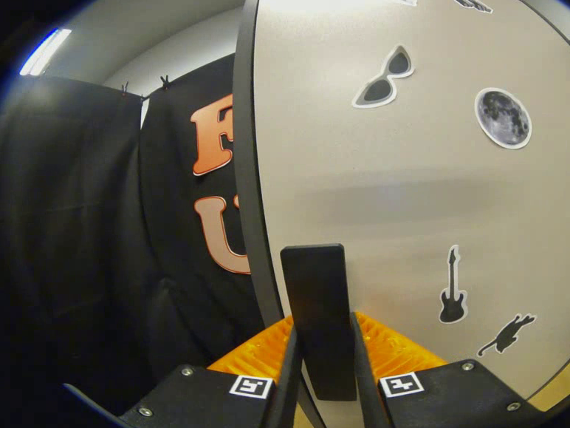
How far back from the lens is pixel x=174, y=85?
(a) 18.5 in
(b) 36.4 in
b
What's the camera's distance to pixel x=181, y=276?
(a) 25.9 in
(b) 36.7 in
b
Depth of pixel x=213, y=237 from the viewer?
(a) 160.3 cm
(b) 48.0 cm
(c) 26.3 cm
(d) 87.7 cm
d
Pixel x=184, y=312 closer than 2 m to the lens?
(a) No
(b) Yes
b
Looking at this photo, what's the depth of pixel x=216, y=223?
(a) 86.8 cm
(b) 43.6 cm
a
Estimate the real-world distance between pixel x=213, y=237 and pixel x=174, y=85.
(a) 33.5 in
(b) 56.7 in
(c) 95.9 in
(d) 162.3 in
a
